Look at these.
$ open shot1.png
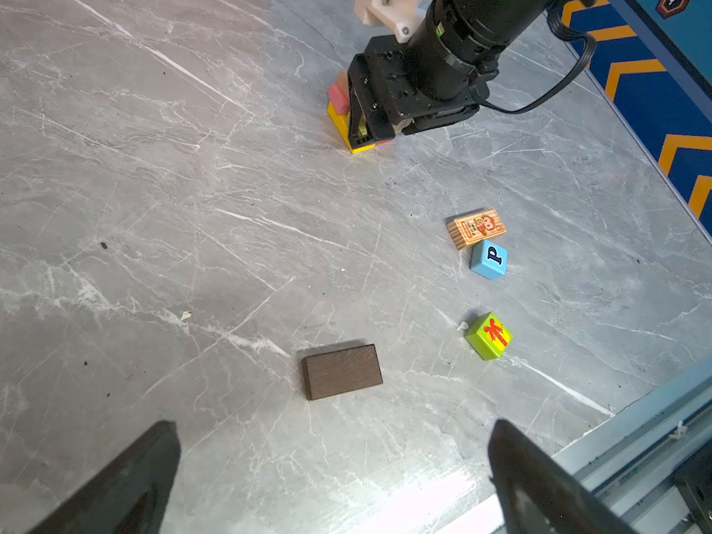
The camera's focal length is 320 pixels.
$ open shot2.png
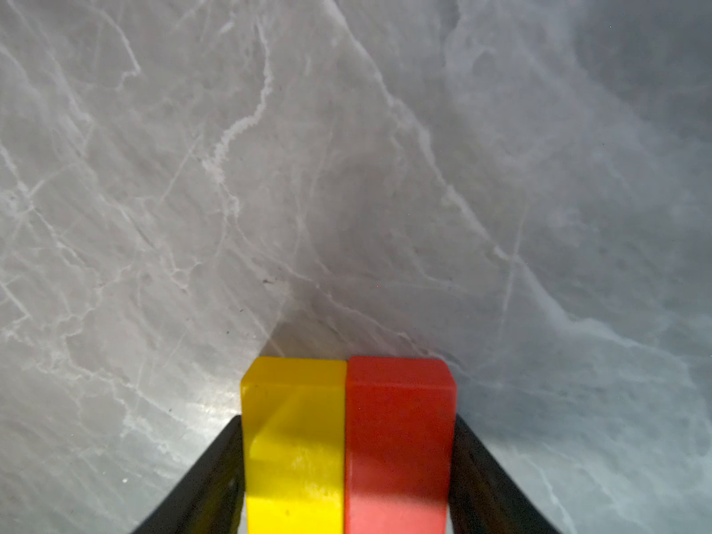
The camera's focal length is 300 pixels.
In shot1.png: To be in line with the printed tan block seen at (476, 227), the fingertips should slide 16 cm right.
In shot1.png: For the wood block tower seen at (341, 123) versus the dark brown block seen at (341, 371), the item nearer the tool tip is the dark brown block.
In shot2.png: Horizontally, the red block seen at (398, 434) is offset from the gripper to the right.
